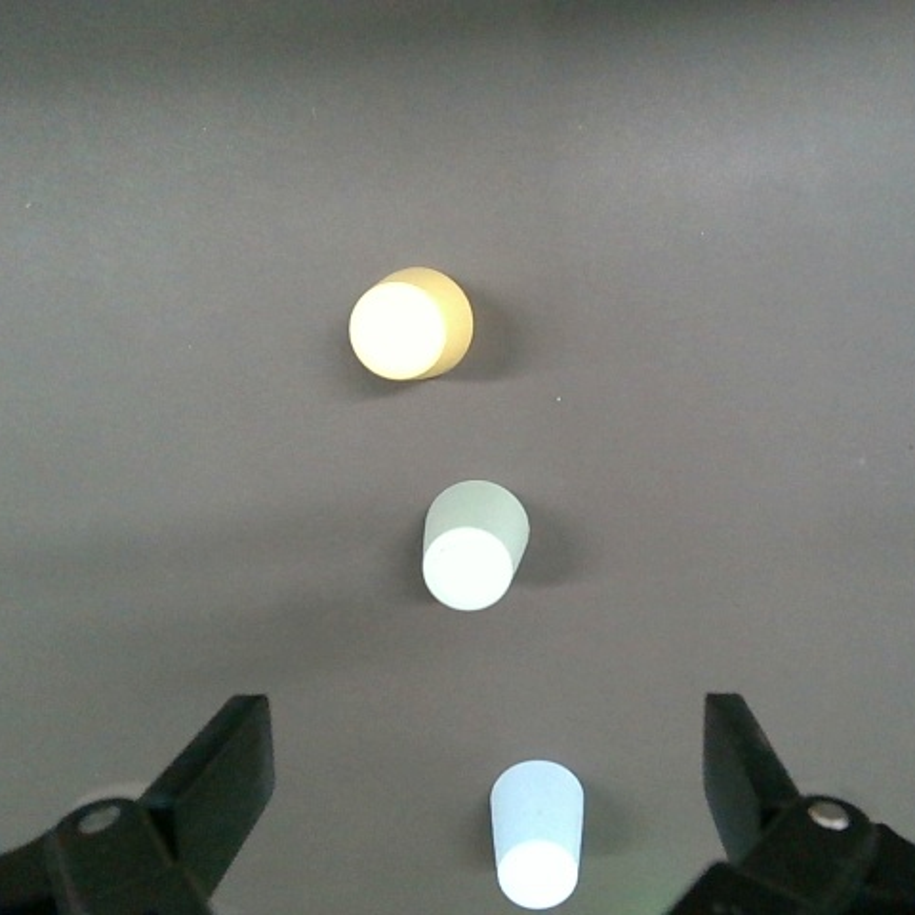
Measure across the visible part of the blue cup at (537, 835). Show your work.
Actual size ≈ 6.6 cm
Endpoints: (492, 835), (582, 835)
Size in the image = 582 - 492 = 90 px
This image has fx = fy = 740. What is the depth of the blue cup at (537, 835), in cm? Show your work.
Distance from the camera = focal length * actual size / size in the image = 740 * 6.6 / 90 = 54.3 cm
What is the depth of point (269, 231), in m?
0.496
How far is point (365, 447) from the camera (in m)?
0.532
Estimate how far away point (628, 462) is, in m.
0.536
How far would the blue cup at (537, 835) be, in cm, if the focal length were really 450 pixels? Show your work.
Distance from the camera = focal length * actual size / size in the image = 450 * 6.6 / 90 = 33.0 cm
